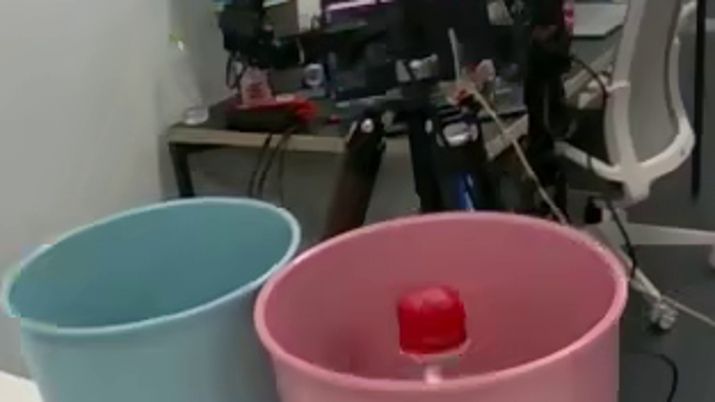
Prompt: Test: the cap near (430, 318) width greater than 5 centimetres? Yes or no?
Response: no

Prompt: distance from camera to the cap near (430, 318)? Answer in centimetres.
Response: 40.9 centimetres

